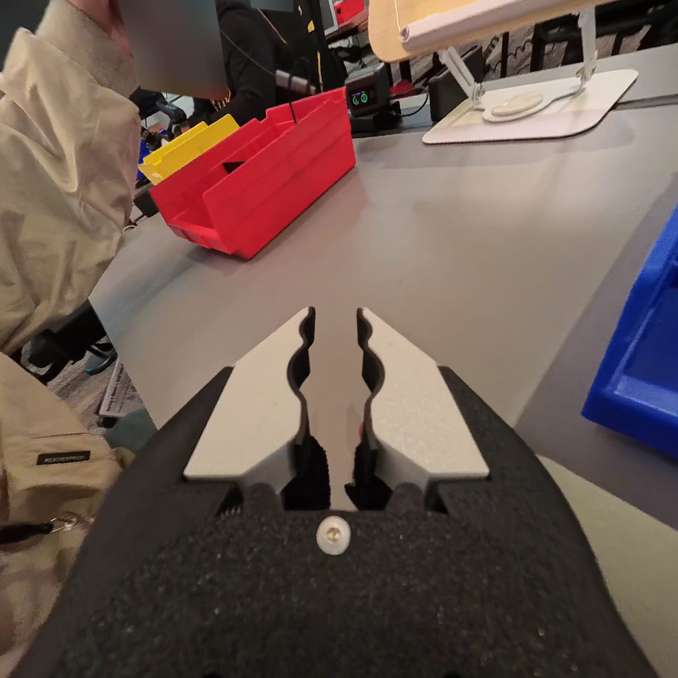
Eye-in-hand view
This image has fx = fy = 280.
Point (459, 392): less than 30 mm from camera? (yes/no)
=> no
Tell me the distance from the camera to point (67, 356).
=> 1016 mm
How much distance separates the camera from point (392, 106)?
=> 553 mm
Point (392, 106) and point (472, 174): distance?
=> 327 mm
Point (472, 174) — depth?
=> 351 mm
